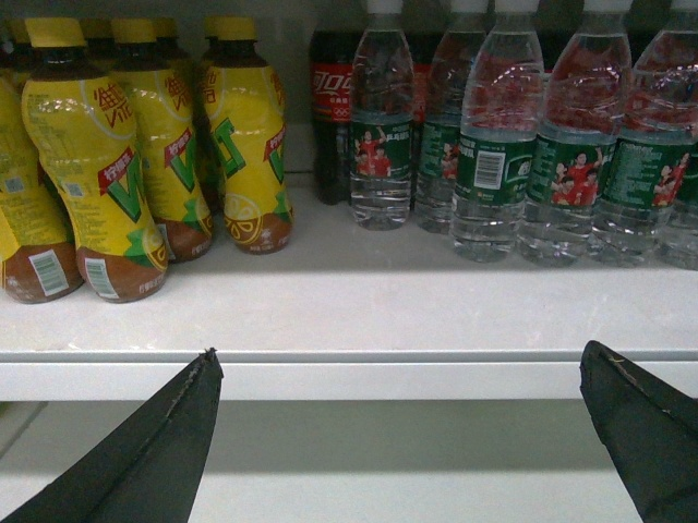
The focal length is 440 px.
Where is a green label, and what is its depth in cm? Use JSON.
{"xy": [493, 168], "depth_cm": 36.8}
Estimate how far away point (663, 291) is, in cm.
36.9
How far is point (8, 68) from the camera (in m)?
0.294
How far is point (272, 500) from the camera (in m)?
0.470
